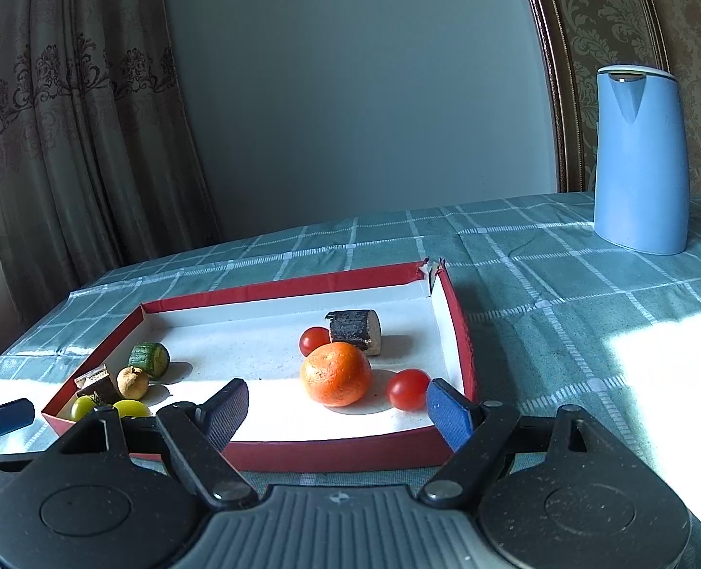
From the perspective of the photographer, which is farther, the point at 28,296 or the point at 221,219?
the point at 221,219

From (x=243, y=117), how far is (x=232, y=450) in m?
1.24

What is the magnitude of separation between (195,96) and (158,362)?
125.6cm

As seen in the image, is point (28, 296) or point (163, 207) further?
point (163, 207)

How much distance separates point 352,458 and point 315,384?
0.06 m

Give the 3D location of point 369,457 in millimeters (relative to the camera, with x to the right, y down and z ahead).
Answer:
(10, 86, 165)

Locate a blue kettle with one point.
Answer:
[639,158]

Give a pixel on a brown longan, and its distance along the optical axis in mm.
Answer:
(133, 382), 247 mm

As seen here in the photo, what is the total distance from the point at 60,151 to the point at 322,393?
0.99m

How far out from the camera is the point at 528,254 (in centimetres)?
38.2

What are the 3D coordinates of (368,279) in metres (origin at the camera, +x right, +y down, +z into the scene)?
(0.017, -0.005, 0.334)

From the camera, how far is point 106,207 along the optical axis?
912 mm

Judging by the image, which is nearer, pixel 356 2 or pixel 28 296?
pixel 28 296

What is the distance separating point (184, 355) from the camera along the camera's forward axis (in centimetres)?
31.0

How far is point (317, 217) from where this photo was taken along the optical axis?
1.24 metres

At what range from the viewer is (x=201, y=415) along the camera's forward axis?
8.8 centimetres

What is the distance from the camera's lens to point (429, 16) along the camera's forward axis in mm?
829

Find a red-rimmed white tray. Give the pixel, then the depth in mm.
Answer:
[453, 310], 252 mm

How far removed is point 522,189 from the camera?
38.24 inches

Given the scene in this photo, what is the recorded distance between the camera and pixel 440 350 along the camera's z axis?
0.852 feet

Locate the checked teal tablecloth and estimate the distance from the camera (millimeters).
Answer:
(559, 315), 262 millimeters
